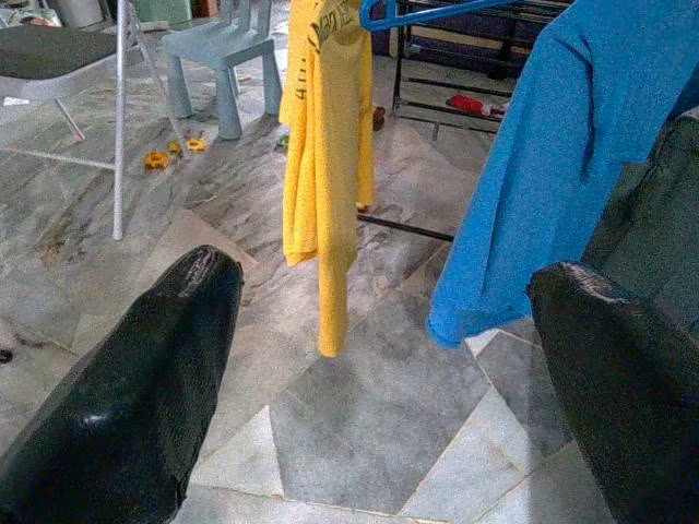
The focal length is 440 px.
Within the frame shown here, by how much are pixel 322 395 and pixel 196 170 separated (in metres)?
0.824

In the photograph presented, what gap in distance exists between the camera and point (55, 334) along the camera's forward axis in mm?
895

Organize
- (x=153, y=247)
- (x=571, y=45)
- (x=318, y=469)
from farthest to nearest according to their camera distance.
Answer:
1. (x=153, y=247)
2. (x=318, y=469)
3. (x=571, y=45)

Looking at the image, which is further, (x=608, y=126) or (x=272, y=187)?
(x=272, y=187)

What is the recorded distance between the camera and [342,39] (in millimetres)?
477

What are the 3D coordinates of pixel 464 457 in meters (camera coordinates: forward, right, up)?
(0.784, 0.204, -0.357)

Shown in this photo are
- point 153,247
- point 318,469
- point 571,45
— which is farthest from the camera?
point 153,247

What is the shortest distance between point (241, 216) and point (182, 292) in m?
1.154

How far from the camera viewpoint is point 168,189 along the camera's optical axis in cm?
125.7

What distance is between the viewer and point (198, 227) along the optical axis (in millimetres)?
1149

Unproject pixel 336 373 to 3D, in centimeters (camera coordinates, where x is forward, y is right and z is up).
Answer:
(87.5, -2.5, -23.1)

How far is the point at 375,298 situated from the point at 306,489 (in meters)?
0.424

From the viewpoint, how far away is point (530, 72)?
17.21 inches

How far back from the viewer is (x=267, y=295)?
39.46 inches

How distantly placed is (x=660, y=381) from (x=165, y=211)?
4.110ft

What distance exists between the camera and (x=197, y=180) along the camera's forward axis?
4.246ft

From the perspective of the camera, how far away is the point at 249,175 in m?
1.337

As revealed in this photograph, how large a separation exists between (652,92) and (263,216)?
0.922 meters

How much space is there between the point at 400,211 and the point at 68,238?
0.858 metres

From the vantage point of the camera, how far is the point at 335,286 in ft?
2.075

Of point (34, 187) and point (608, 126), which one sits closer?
point (608, 126)

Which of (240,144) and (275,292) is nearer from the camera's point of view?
(275,292)

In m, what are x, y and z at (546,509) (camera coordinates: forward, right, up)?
(0.738, 0.330, -0.423)
